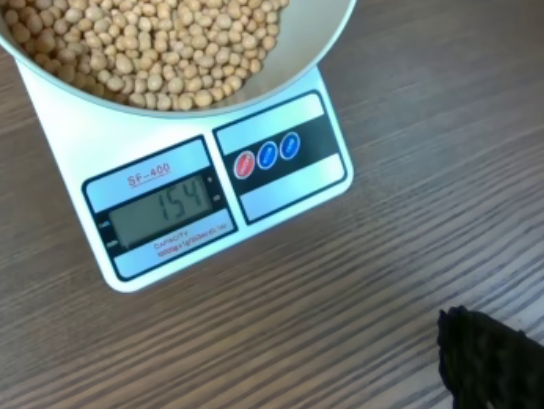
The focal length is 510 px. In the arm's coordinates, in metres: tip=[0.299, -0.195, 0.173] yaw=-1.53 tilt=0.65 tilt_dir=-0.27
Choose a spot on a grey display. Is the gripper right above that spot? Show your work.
Grey display: at (164, 208)
Where the gripper would land: (139, 267)
Offset right in the picture ~ 0.012 m
Offset up in the picture ~ 0.031 m
Picture right, in the arm's axes = (cos(yaw), sin(yaw)) = (cos(-1.53), sin(-1.53)) = (0.041, -0.999)
Picture up, in the arm's axes = (-sin(yaw), cos(yaw)) = (0.999, 0.041)
Move = offset right * picture right + offset up * picture up = 0.012 * (0.041, -0.999) + 0.031 * (0.999, 0.041) = (0.031, -0.011) m
Goal = tip + move = (0.299, -0.195) + (0.031, -0.011) = (0.330, -0.206) m
Length of the move = sqrt(0.031**2 + (-0.011)**2) = 0.033 m
Lined up (within 0.02 m)? 0.033 >= 0.02, so no
